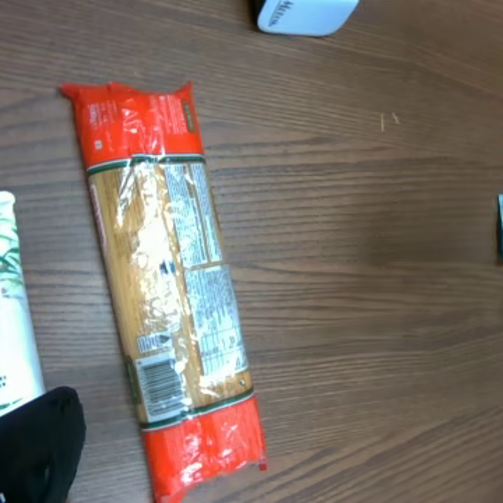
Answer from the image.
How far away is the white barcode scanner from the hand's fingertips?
Estimated at 39.3 centimeters.
